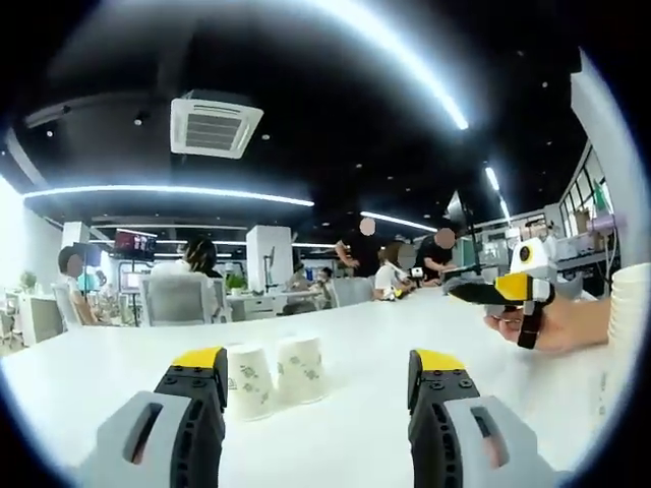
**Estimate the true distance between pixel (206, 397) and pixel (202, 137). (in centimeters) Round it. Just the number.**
258

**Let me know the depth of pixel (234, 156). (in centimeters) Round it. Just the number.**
234

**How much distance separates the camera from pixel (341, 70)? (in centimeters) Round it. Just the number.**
145

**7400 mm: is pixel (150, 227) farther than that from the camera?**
No

